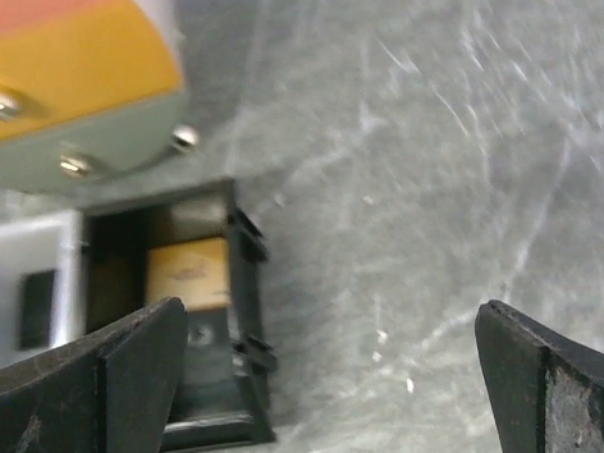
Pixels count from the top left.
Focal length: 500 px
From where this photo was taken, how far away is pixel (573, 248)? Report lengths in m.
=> About 0.365 m
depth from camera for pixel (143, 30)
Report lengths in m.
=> About 0.340 m
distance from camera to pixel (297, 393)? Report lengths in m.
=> About 0.370 m
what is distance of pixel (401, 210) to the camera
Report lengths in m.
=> About 0.411 m
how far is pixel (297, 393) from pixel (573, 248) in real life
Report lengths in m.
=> About 0.236 m
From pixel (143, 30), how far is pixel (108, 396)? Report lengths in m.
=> About 0.292 m
